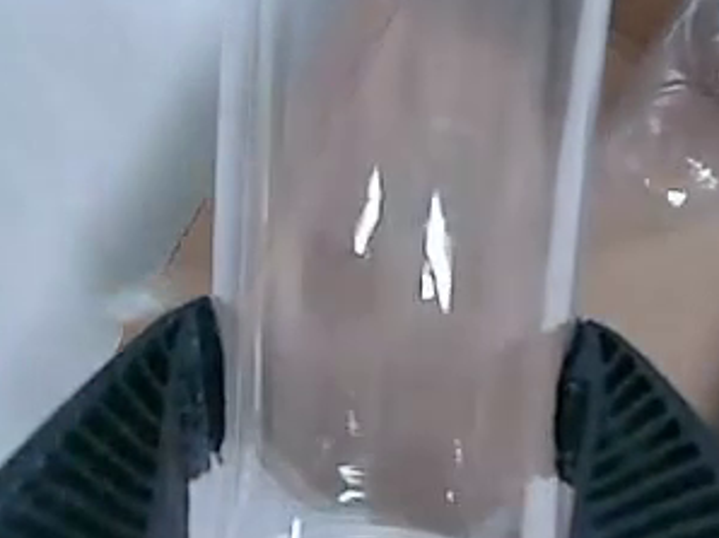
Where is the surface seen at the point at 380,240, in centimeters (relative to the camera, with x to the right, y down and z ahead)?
(0.2, -0.3, 12.4)

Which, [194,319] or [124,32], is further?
[124,32]

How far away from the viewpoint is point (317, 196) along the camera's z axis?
4.91 inches

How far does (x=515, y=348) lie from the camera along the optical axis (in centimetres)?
12.7

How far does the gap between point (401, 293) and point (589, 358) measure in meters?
0.023

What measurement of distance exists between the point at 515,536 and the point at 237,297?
44 millimetres

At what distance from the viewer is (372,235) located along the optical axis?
124 mm

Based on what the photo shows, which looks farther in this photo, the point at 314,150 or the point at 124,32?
the point at 124,32

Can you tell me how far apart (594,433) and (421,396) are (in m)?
0.023

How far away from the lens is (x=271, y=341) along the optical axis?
0.129 meters

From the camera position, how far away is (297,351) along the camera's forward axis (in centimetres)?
12.9

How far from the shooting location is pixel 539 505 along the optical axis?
0.431ft

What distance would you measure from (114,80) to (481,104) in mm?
209

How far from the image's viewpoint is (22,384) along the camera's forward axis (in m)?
0.293

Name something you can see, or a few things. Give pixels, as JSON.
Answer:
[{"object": "clear bottle", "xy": [413, 92]}]

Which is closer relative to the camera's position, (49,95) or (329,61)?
(329,61)

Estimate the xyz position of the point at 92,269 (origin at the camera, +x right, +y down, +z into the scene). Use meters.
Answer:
(-0.073, 0.000, 0.299)

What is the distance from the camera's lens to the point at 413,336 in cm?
12.6
